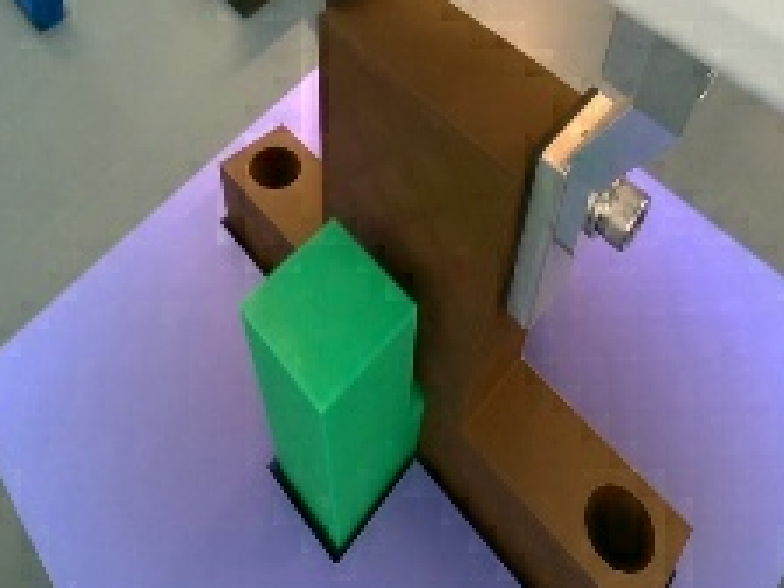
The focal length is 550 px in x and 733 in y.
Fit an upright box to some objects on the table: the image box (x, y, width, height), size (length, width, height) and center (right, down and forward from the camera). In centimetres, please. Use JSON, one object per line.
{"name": "gray metal bracket", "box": [508, 14, 206, 315], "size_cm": [2.3, 2.0, 16.2], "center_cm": [4.3, 1.6, 15.8]}

